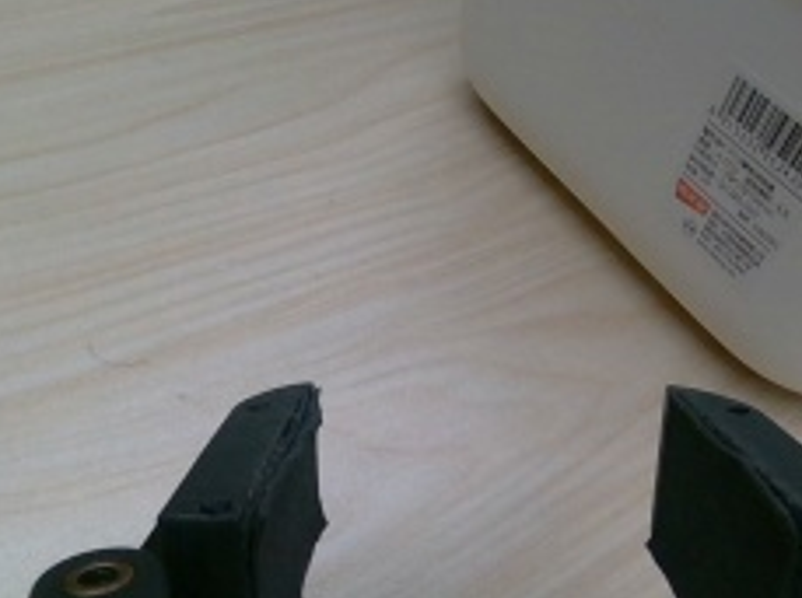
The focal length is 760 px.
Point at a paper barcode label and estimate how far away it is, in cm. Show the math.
Position in the image: (758, 155)
Edges: (701, 247), (787, 110)
Apparent size = sqrt((787 - 701)**2 + (247 - 110)**2) = 162 px
True size ~ 3.4 cm
Depth = focal length * true size / apparent size = 760 * 3.4 / 162 = 16.0 cm
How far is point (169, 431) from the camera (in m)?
0.160
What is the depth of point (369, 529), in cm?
15.2
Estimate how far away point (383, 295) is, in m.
0.188
